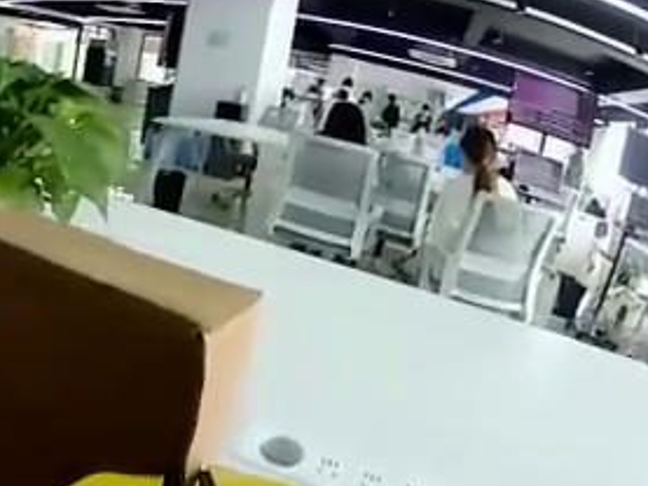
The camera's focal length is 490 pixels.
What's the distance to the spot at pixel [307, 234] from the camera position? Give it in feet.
8.1 feet

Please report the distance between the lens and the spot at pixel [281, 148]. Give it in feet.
9.4 feet

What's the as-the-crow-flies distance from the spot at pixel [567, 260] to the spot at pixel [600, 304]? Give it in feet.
2.0 feet

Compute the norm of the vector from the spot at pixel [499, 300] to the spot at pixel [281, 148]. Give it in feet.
4.9 feet

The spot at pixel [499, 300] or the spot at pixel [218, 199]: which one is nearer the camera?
the spot at pixel [499, 300]

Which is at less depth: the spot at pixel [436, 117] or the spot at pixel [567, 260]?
the spot at pixel [567, 260]

